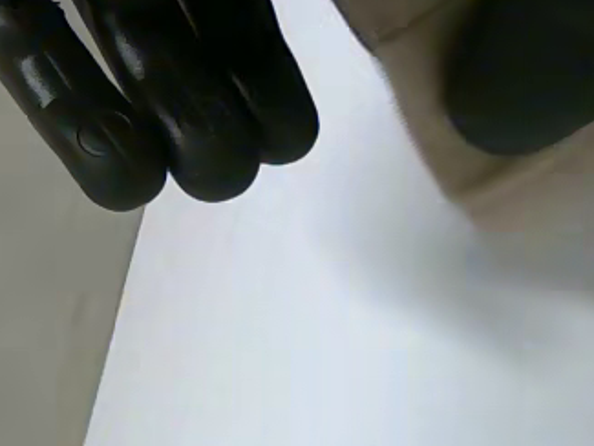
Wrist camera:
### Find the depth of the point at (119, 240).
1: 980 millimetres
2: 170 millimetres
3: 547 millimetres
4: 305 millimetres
3

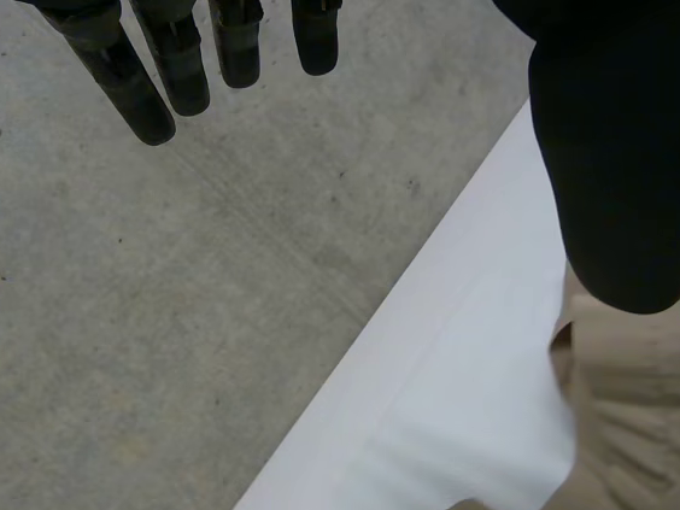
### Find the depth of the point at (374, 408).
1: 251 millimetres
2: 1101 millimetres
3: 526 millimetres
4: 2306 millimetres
3

